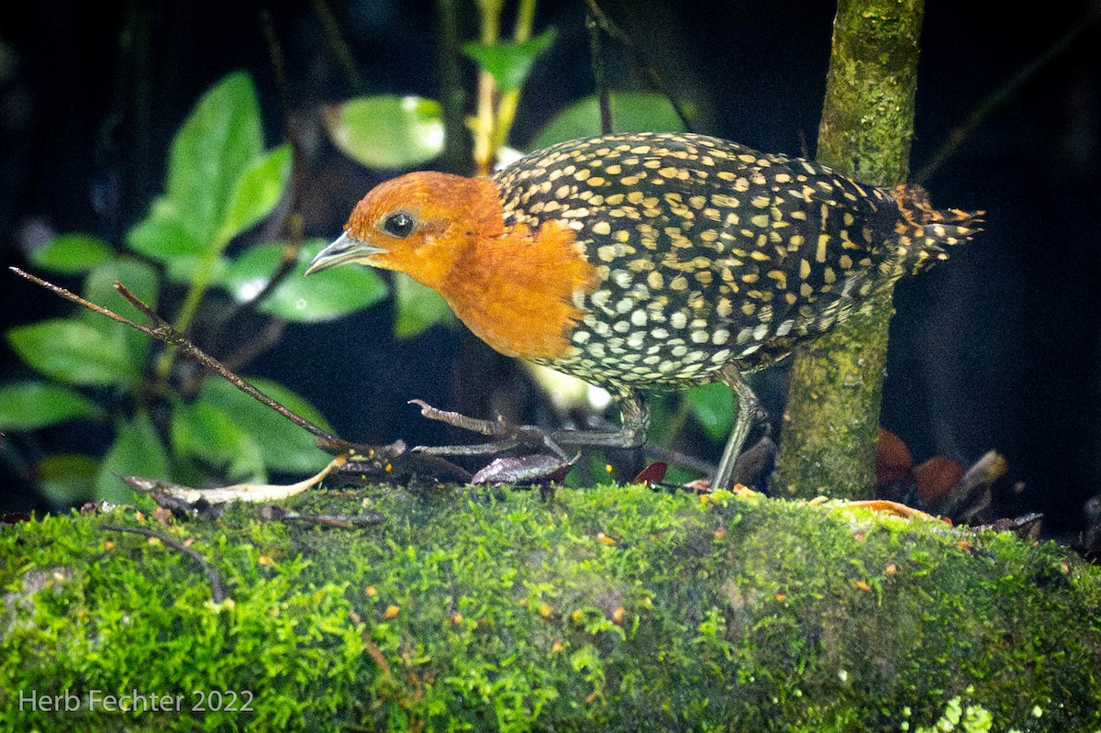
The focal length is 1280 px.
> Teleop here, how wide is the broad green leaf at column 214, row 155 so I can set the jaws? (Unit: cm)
3.2 cm
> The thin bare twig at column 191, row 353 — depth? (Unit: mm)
I'd say 380 mm.
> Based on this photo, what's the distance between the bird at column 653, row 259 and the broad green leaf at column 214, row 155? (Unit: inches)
~8.3 in
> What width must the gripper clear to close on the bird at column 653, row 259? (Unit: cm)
10.0 cm or so.
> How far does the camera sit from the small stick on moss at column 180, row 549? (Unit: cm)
Roughly 33.6 cm from the viewpoint.
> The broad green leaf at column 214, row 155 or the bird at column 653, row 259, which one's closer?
The bird is closest.
